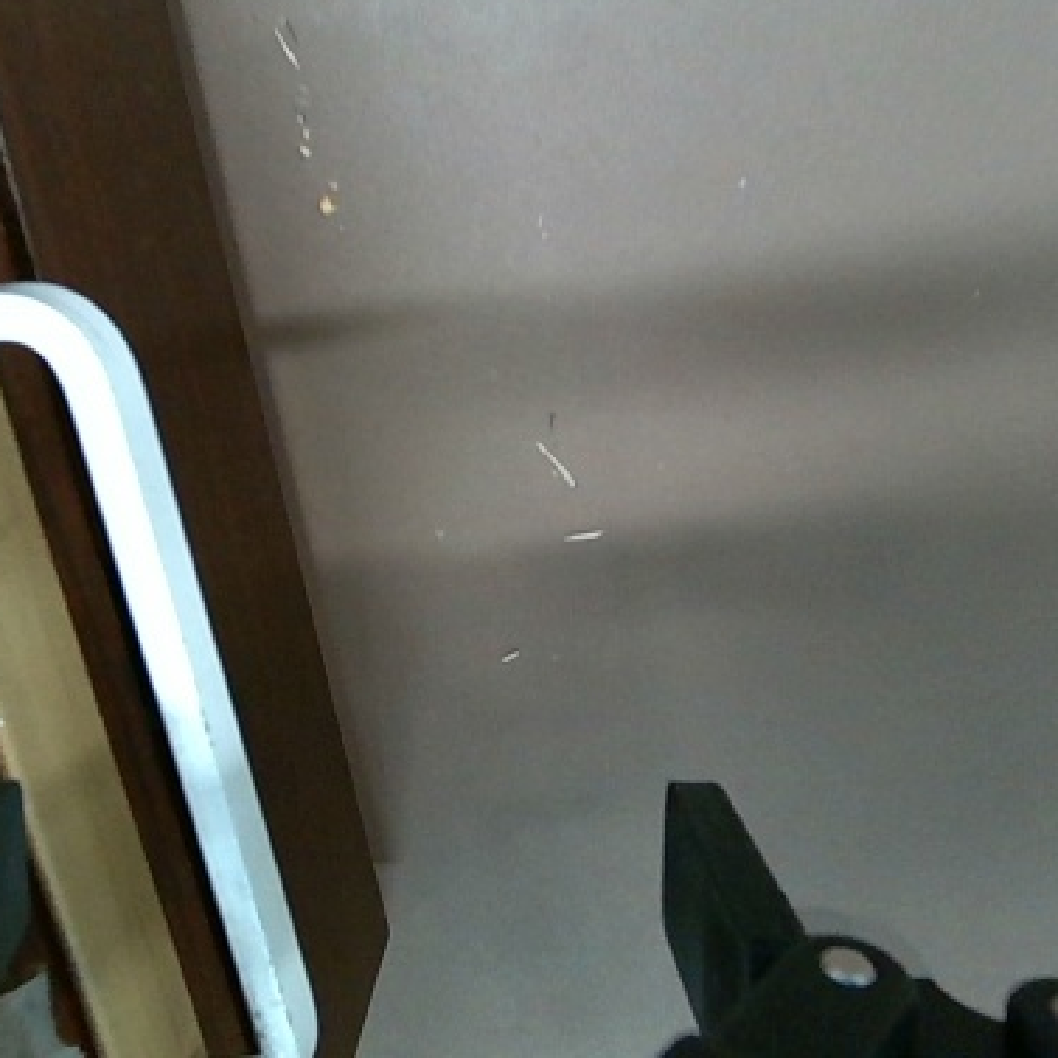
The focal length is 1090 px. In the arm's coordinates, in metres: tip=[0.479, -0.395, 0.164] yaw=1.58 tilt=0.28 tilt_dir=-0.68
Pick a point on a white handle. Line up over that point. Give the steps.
White handle: at (43, 315)
Spot straight below the gripper: (481, 437)
Gap right in the image ~ -0.052 m
Gap up in the image ~ 0.069 m
Image right, in the arm's axes = (cos(yaw), sin(yaw)) = (cos(1.58), sin(1.58)) = (-0.009, 1.000)
Image up, in the arm's axes = (-sin(yaw), cos(yaw)) = (-1.000, -0.009)
Move = gap right * image right + gap up * image up = -0.052 * (-0.009, 1.000) + 0.069 * (-1.000, -0.009) = (-0.069, -0.053) m
Target = tip + move = (0.479, -0.395) + (-0.069, -0.053) = (0.410, -0.448) m
Length of the move = sqrt((-0.069)**2 + (-0.053)**2) = 0.087 m
Lined up already (within 0.02 m)? 0.087 >= 0.02, so no
